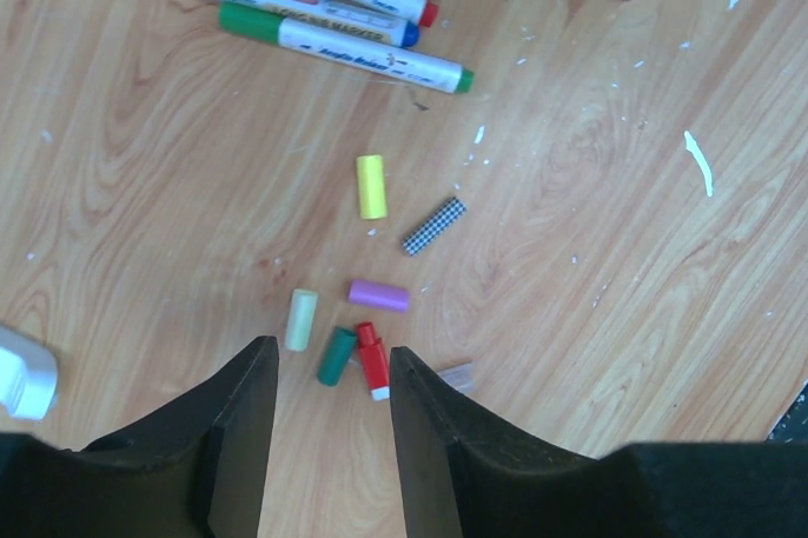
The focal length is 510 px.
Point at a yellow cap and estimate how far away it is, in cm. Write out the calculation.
Location: (370, 161)
Edge pixels: (369, 155), (374, 218)
Apparent size = sqrt((374 - 369)^2 + (218 - 155)^2) = 63 px
Physical size: about 3.0 cm
Depth = focal length * physical size / apparent size = 510 * 3.0 / 63 = 24.3 cm
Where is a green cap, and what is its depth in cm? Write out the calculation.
Location: (343, 338)
Edge pixels: (325, 385), (348, 329)
Apparent size = sqrt((348 - 325)^2 + (385 - 329)^2) = 61 px
Physical size: about 3.2 cm
Depth = focal length * physical size / apparent size = 510 * 3.2 / 61 = 26.8 cm
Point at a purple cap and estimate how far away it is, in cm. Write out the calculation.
Location: (373, 294)
Edge pixels: (350, 290), (409, 302)
Apparent size = sqrt((409 - 350)^2 + (302 - 290)^2) = 60 px
Physical size: about 3.0 cm
Depth = focal length * physical size / apparent size = 510 * 3.0 / 60 = 25.5 cm
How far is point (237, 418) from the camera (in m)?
0.091
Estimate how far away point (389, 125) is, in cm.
24.9
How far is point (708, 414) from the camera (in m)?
0.266
